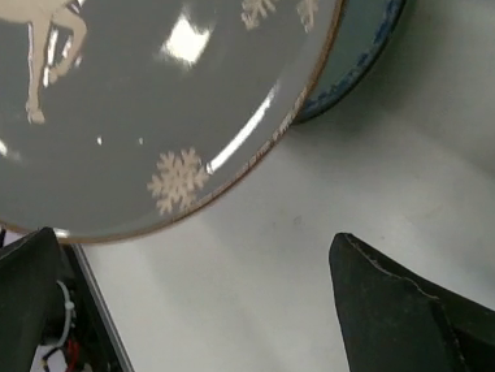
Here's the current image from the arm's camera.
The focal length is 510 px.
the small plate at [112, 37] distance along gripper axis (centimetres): 9
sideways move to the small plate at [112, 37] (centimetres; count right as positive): -3
